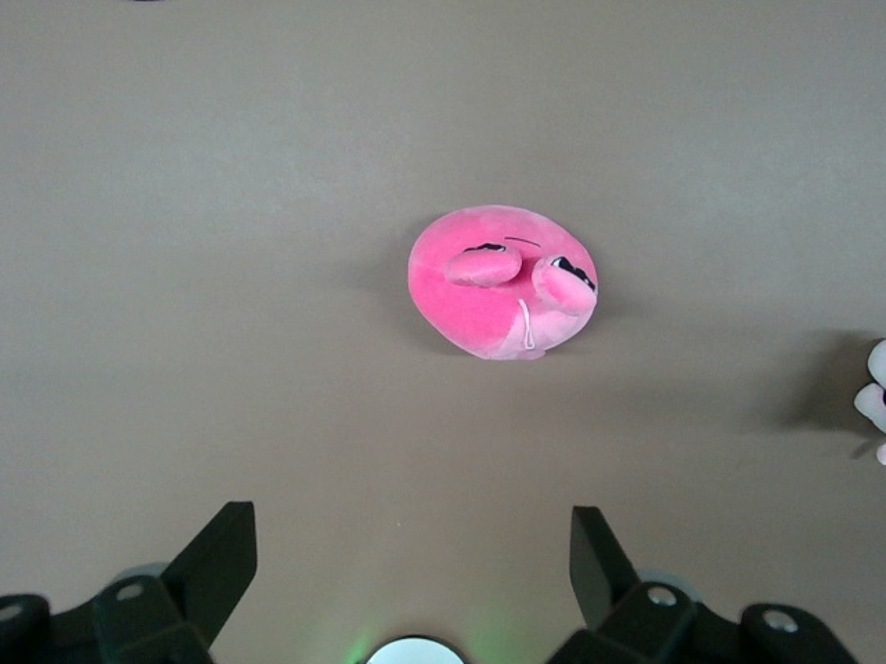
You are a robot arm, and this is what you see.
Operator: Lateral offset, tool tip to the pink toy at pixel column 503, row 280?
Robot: right by 5.5 cm
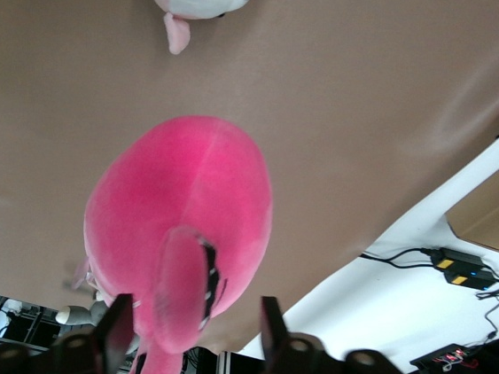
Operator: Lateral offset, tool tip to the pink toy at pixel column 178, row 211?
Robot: left by 1.2 cm
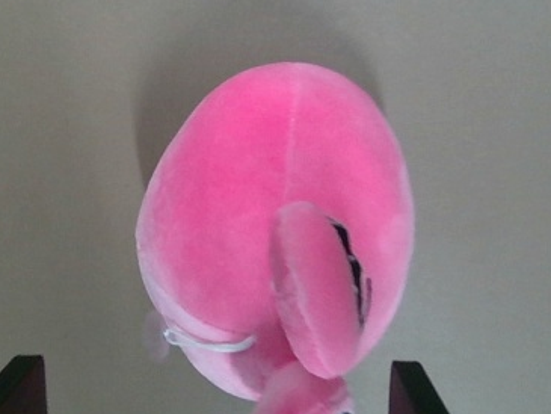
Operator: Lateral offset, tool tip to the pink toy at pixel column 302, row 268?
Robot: right by 2.7 cm
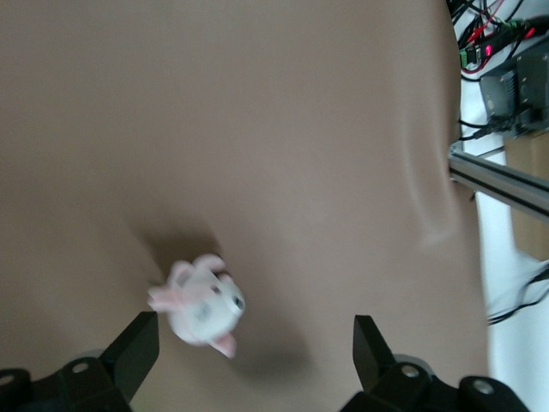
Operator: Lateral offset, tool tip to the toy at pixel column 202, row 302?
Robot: left by 10.2 cm
